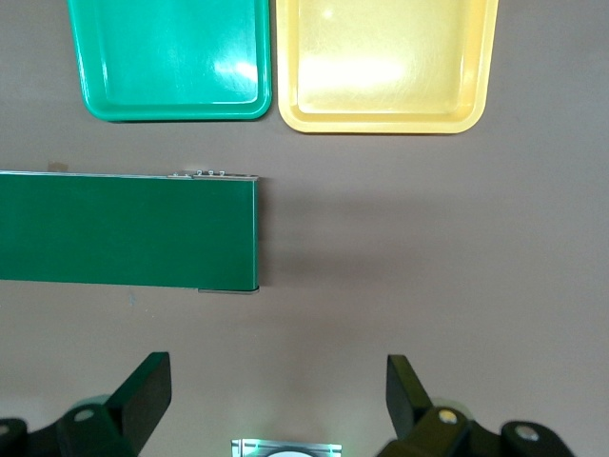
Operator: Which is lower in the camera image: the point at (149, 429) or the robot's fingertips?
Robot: the point at (149, 429)
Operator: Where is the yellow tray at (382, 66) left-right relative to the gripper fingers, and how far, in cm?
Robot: right 11.3 cm
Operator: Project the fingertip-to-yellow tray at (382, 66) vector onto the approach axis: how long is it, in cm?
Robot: 34.7 cm
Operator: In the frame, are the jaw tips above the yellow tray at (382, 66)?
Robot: no
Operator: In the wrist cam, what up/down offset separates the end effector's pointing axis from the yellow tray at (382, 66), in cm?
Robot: up 23.7 cm
